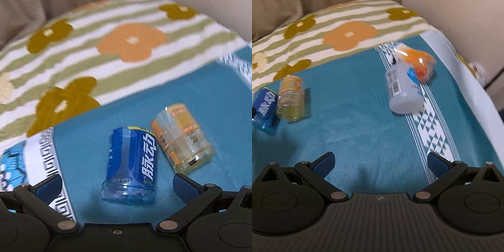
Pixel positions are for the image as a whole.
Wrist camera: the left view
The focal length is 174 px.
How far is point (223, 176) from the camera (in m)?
0.21
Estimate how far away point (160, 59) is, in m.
0.57
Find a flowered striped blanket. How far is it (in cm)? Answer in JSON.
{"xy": [74, 51], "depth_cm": 65.3}
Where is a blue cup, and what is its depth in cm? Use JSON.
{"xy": [131, 166], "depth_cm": 18.1}
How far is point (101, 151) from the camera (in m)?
0.26
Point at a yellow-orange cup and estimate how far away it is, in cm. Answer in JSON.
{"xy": [184, 141], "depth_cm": 18.8}
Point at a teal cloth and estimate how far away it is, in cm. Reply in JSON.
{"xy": [225, 104], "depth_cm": 26.0}
